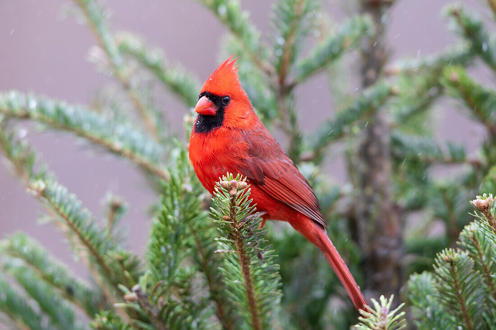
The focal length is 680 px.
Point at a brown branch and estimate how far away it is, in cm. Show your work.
Location: (244, 262)
Edge pixels: (232, 182), (257, 329)
Size in the image = √((257 - 232)² + (329 - 182)²) = 149 px
Real size ≈ 9.9 cm
Distance = focal length · real size / size in the image = 680 · 9.9 / 149 = 45.2 cm
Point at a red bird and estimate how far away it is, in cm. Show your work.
Location: (259, 165)
Edge pixels: (201, 89), (366, 304)
Size in the image = √((366 - 201)² + (304 - 89)²) = 271 px
Real size ≈ 22.0 cm
Distance = focal length · real size / size in the image = 680 · 22.0 / 271 = 55.2 cm
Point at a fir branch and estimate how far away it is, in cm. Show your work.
Location: (75, 222)
Edge pixels: (40, 180), (117, 282)
Size in the image = √((117 - 40)² + (282 - 180)²) = 128 px
Real size ≈ 9.5 cm
Distance = focal length · real size / size in the image = 680 · 9.5 / 128 = 50.5 cm
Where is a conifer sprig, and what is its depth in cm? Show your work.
Location: (245, 255)
Edge pixels: (227, 175), (263, 328)
Size in the image = √((263 - 227)² + (328 - 175)²) = 157 px
Real size ≈ 10.5 cm
Distance = focal length · real size / size in the image = 680 · 10.5 / 157 = 45.5 cm
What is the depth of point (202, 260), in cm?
50.6
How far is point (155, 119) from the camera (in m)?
0.71
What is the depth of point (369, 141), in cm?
65.5
